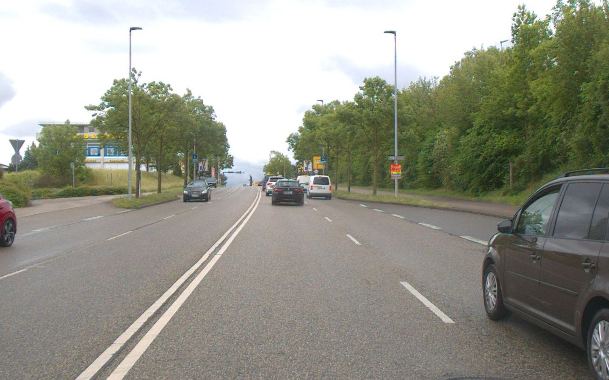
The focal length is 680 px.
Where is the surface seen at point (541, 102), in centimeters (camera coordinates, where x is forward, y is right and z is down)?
(3291, 1140, -401)

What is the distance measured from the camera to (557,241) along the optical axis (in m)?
6.43

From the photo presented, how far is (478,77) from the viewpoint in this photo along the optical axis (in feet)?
150

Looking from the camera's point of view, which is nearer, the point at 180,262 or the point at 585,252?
the point at 585,252

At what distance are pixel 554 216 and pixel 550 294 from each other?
2.65 ft

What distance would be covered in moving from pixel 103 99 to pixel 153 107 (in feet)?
12.9

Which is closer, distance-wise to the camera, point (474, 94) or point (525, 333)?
point (525, 333)

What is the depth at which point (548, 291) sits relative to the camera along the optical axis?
6303 mm

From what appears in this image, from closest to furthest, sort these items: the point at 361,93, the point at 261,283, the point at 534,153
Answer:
1. the point at 261,283
2. the point at 534,153
3. the point at 361,93

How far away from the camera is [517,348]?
6.42 metres

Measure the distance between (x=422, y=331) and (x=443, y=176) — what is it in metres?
48.7

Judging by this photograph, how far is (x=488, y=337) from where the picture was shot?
6.78 meters

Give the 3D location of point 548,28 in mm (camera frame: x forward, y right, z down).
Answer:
(36866, 13192, -8314)

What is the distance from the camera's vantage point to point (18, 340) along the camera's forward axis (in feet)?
21.8

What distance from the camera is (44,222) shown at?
26.1 meters

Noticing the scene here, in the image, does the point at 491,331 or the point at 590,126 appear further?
the point at 590,126

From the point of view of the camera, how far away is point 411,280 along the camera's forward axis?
407 inches

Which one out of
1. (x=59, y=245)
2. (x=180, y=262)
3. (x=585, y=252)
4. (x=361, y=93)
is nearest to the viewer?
(x=585, y=252)

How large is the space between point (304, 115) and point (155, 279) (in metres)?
68.7

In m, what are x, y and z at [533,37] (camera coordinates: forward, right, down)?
(36.93, 12.40, -7.90)

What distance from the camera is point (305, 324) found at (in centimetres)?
714

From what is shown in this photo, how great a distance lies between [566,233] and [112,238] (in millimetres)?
14442

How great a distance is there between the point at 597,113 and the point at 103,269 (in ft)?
66.8
